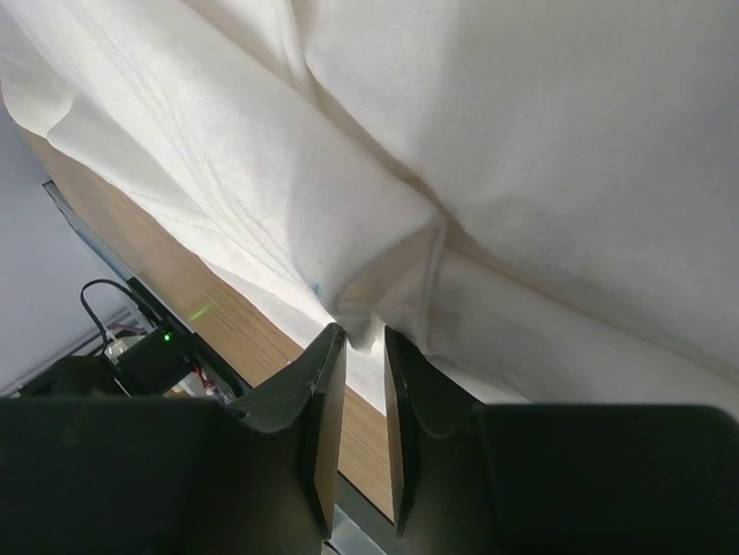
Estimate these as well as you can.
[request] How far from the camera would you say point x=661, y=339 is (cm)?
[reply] Looks like 8.1cm.
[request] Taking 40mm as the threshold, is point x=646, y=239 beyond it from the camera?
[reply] yep
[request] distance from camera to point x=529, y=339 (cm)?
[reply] Roughly 10.2cm from the viewpoint.
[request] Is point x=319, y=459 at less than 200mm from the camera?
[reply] yep
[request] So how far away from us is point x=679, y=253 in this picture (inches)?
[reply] Depth: 2.6in.
